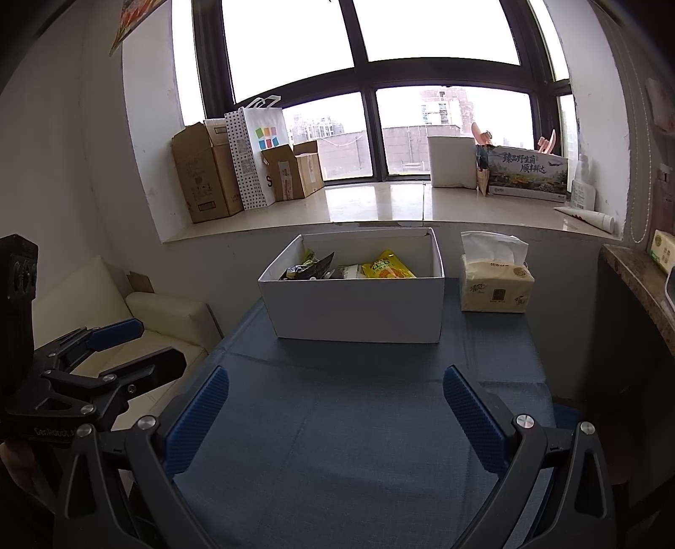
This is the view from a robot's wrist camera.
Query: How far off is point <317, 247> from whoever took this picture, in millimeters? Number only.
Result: 577
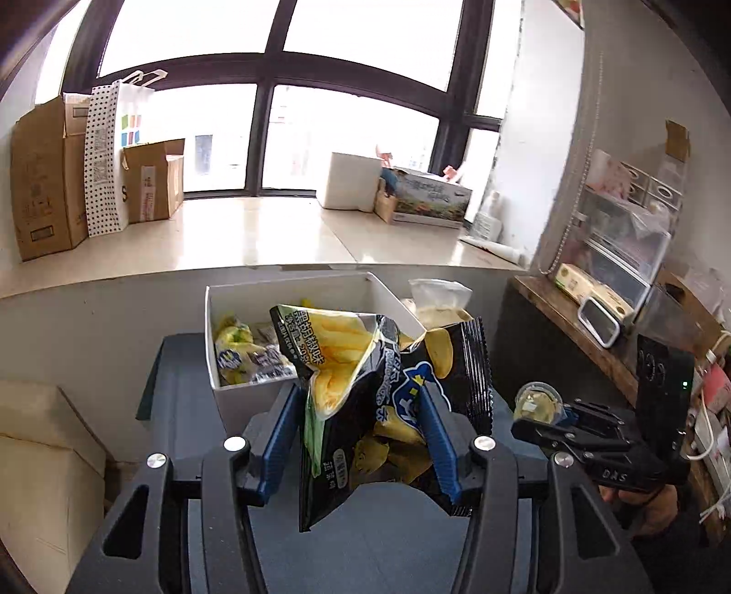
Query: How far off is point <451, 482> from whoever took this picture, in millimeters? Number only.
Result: 68
